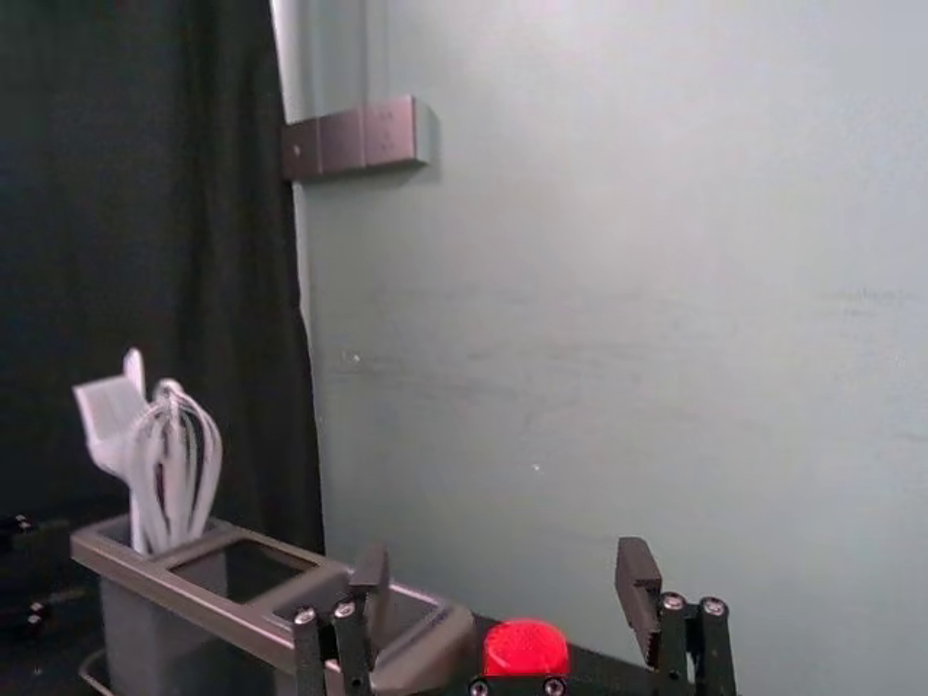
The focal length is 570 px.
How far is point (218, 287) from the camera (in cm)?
89.6
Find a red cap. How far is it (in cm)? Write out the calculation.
Pixel: (525, 647)
Endpoints: (483, 648), (567, 646)
Size in the image = √((567 - 483)² + (648 - 646)²) = 84 px
Actual size ≈ 2.9 cm
Distance from the camera = focal length × actual size / size in the image = 570 × 2.9 / 84 = 19.7 cm
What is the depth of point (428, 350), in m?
0.88
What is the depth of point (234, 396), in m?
0.93
